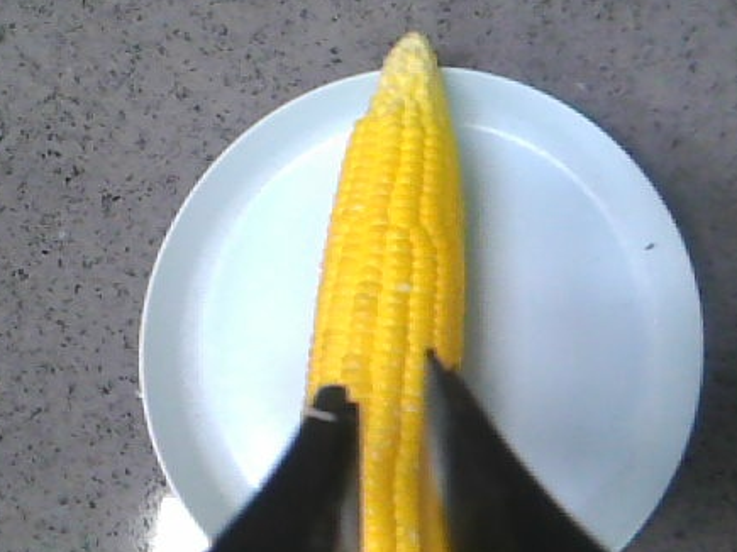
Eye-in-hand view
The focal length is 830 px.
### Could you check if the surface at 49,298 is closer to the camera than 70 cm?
Yes

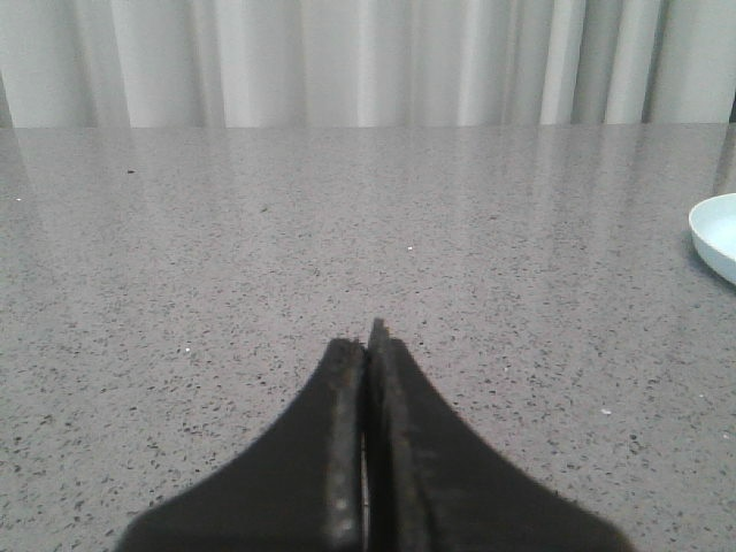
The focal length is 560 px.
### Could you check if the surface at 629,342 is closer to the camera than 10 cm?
No

